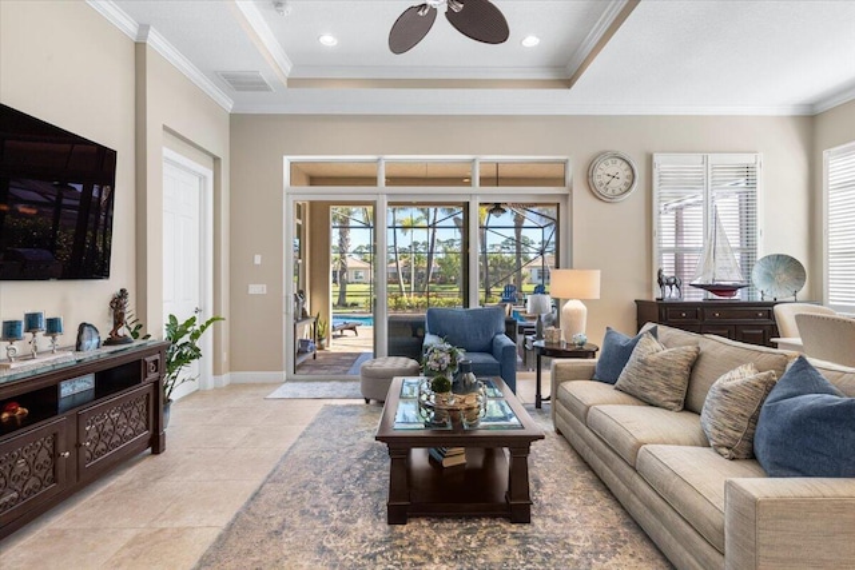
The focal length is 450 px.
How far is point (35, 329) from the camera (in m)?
2.48
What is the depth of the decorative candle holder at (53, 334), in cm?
260.9
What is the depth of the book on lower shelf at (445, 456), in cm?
266.4
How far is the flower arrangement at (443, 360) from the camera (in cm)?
271.3
